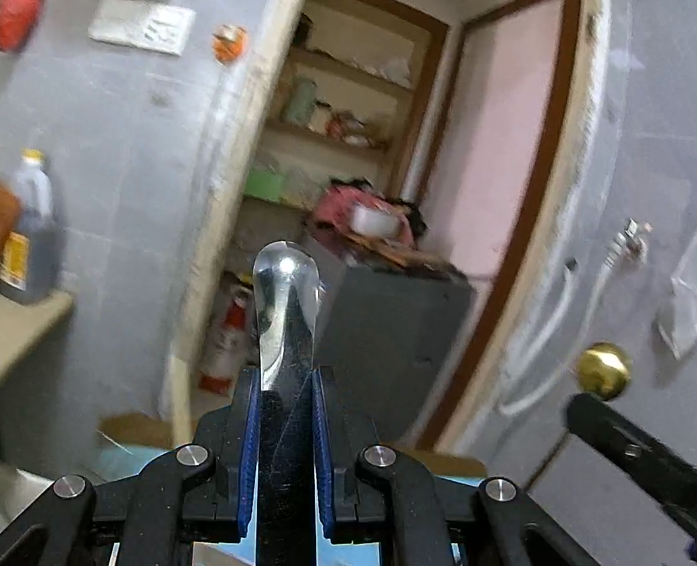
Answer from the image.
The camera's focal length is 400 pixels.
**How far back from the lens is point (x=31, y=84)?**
46.8cm

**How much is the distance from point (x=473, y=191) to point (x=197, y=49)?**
118.5cm

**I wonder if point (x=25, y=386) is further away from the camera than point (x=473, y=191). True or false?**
false

